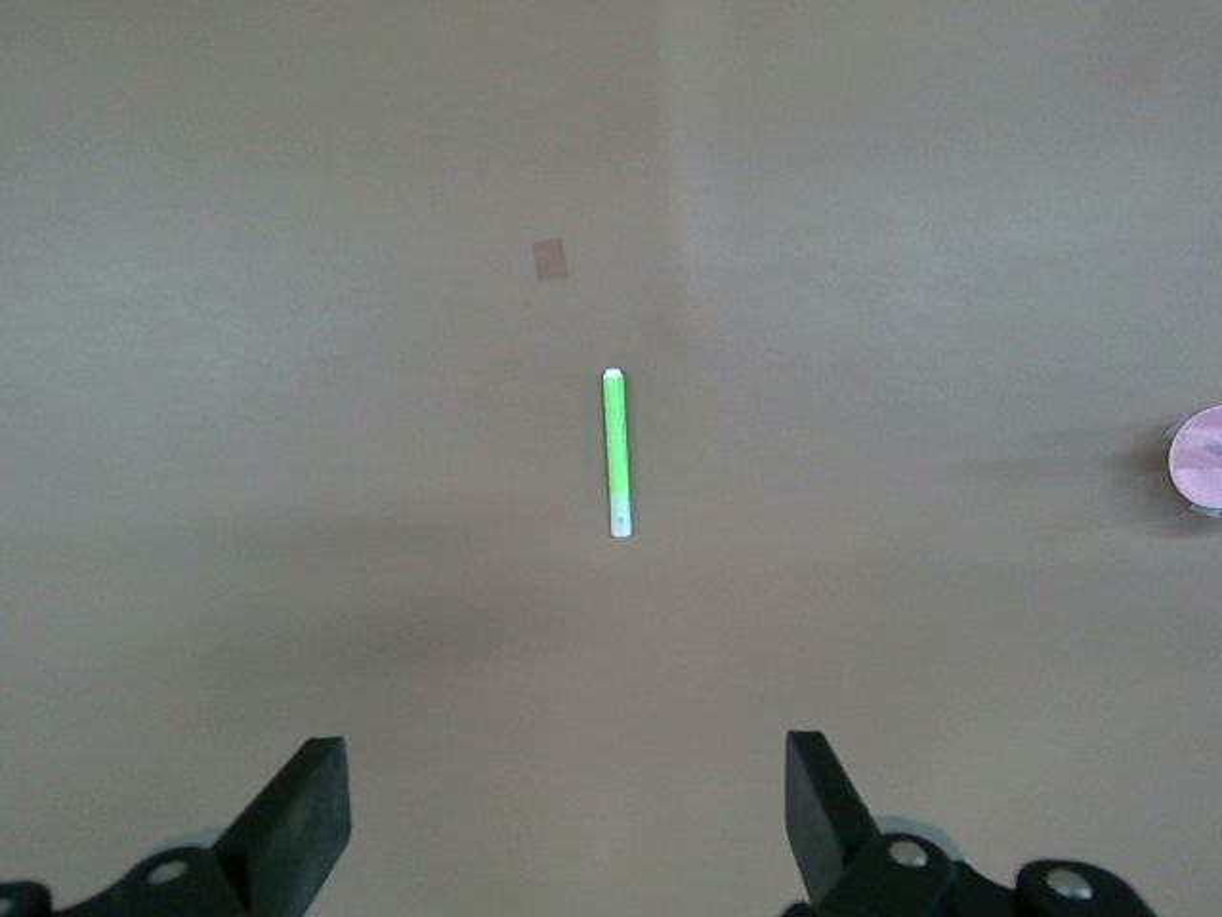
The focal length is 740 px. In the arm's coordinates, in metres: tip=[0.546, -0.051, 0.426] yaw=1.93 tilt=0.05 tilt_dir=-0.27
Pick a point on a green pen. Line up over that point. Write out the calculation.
Green pen: at (613, 381)
Where the gripper would land: (621, 475)
Gap right in the picture ≈ -0.004 m
Gap up in the picture ≈ 0.074 m
Picture right, in the arm's axes = (cos(yaw), sin(yaw)) = (cos(1.93), sin(1.93)) = (-0.352, 0.936)
Picture up, in the arm's axes = (-sin(yaw), cos(yaw)) = (-0.936, -0.352)
Move = gap right * picture right + gap up * picture up = -0.004 * (-0.352, 0.936) + 0.074 * (-0.936, -0.352) = (-0.068, -0.030) m
Goal = tip + move = (0.546, -0.051) + (-0.068, -0.030) = (0.478, -0.081) m
Distance to move = sqrt((-0.068)^2 + (-0.030)^2) = 0.074 m
Lined up before the move (within 0.02 m)? 0.074 >= 0.02, so no
